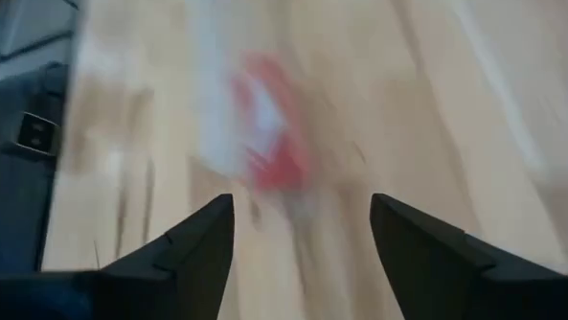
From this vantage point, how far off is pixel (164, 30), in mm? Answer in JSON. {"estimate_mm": 384}
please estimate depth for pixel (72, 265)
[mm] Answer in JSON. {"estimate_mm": 306}
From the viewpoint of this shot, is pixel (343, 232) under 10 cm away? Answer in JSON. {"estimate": false}
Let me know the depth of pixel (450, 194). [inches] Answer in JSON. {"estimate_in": 8.1}
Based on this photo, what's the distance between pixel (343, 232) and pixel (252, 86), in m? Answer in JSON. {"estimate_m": 0.167}
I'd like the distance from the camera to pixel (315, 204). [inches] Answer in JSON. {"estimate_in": 9.2}
